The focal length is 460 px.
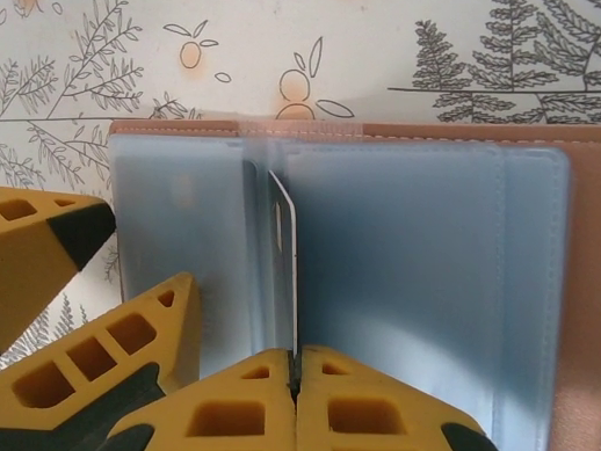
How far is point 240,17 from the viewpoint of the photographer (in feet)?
0.41

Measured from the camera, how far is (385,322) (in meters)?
0.12

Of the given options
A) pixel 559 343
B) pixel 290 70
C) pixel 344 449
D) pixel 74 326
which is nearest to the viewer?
pixel 344 449

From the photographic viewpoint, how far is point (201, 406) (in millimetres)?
71

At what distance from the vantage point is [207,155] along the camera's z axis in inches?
5.24

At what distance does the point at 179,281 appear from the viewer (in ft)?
0.45

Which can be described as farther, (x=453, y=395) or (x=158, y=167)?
(x=158, y=167)

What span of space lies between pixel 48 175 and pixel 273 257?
0.12 meters

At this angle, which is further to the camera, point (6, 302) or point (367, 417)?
point (6, 302)

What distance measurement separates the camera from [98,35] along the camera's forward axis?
0.520 ft

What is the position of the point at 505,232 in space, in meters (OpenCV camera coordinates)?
(0.043, 0.001, 0.097)

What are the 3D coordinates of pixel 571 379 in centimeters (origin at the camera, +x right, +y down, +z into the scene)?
(5.9, 3.4, 10.2)

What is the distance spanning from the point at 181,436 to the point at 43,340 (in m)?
0.21

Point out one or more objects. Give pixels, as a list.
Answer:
- thin pale card (283, 244)

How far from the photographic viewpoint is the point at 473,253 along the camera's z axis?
10.1 centimetres

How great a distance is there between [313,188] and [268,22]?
0.05 meters

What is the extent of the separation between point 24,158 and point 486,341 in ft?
0.66

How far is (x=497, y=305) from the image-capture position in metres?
0.10
